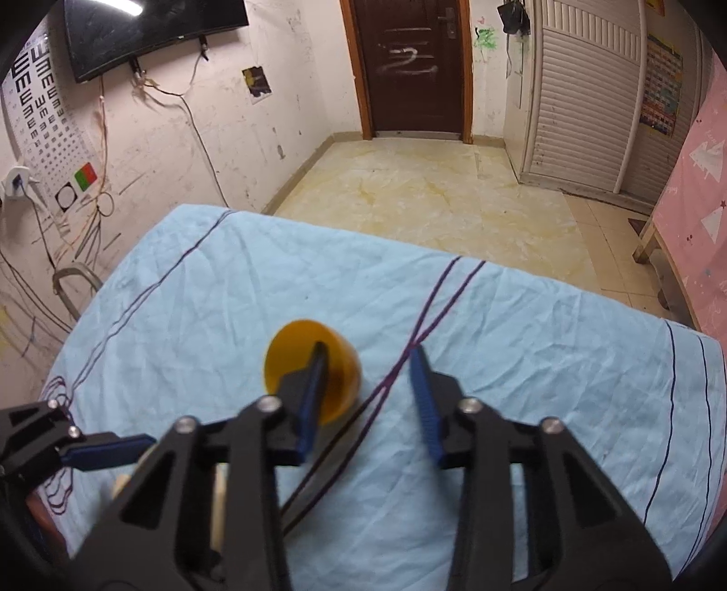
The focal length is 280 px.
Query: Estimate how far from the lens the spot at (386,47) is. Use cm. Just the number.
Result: 151.7
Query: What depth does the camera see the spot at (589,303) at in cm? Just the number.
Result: 12.3
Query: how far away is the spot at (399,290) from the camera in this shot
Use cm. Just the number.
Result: 15.3
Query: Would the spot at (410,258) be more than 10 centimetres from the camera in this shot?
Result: yes
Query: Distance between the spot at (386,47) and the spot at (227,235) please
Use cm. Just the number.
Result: 218.6
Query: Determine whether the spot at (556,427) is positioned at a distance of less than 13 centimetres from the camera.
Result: yes
